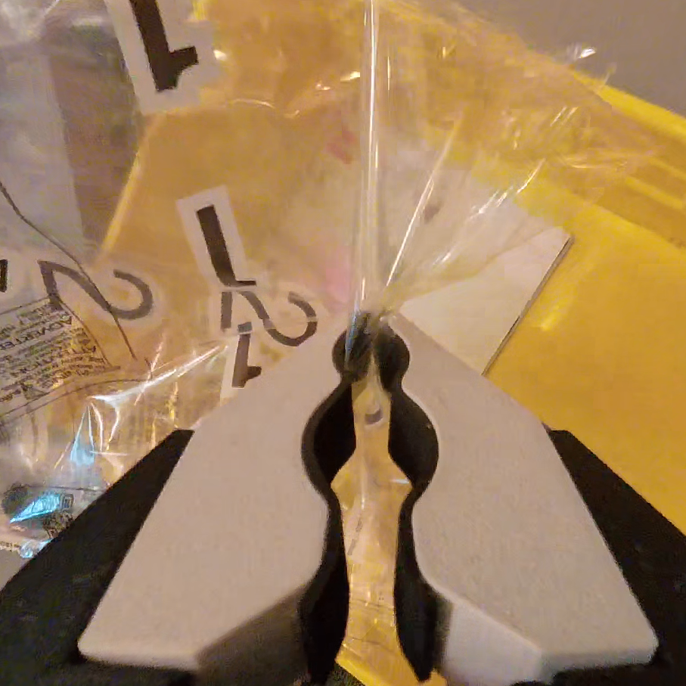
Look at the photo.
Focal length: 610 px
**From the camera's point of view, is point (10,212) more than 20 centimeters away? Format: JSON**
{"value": false}

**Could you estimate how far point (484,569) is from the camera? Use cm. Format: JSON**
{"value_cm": 7.1}

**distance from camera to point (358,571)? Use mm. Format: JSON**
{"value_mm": 153}

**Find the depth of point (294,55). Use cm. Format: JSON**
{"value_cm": 14.5}

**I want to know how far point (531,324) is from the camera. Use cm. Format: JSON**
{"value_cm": 28.5}

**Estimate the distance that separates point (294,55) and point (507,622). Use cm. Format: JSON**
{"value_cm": 12.9}

